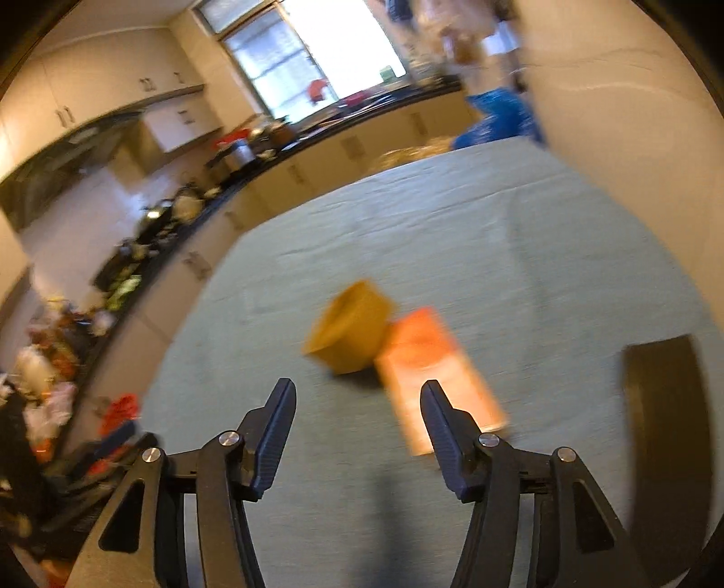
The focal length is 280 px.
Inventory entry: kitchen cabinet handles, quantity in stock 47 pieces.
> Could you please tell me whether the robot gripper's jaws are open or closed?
The gripper's jaws are open, with a wide gap between them.
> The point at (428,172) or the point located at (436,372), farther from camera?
That's the point at (428,172).
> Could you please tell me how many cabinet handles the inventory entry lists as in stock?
The inventory entry lists 47 pieces in stock.
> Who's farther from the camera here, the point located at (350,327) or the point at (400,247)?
The point at (400,247) is further away.
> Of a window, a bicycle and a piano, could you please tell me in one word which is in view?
Window
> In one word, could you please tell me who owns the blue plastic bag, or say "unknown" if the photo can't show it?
Unknown
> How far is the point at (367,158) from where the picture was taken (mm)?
Estimated at 1403 mm.
